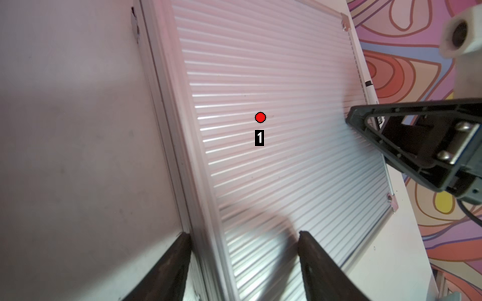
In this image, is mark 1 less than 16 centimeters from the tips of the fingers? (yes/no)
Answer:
Yes
